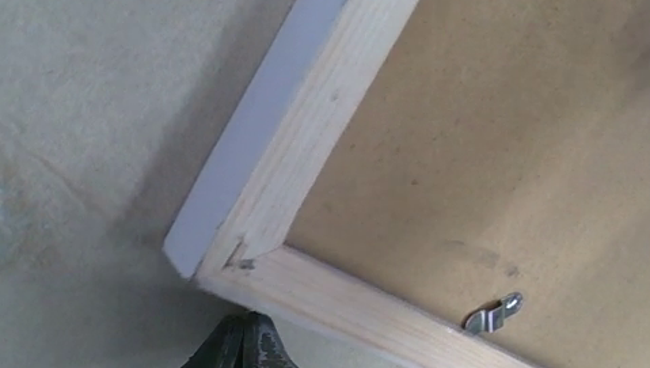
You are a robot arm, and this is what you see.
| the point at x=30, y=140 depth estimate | 0.111 metres. |
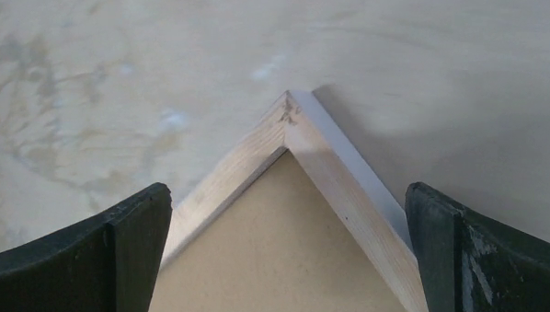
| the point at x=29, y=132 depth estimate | 0.301 metres. |
